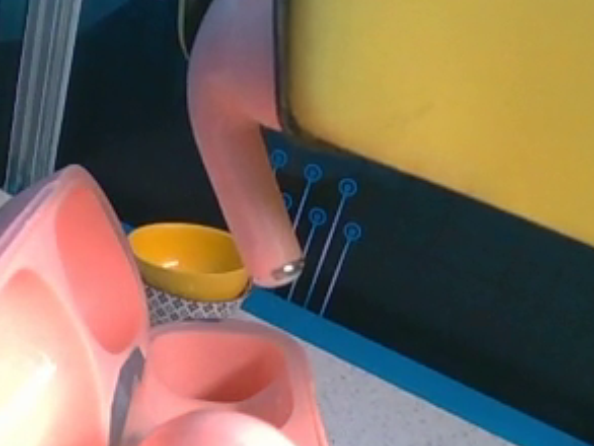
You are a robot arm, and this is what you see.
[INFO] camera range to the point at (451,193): 71.9 cm
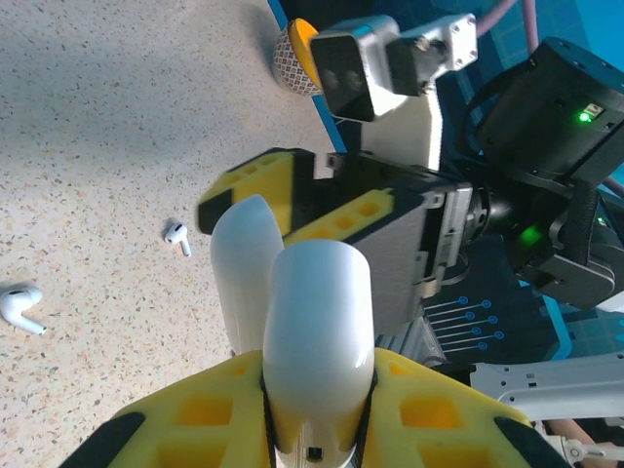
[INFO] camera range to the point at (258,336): 11.0 cm
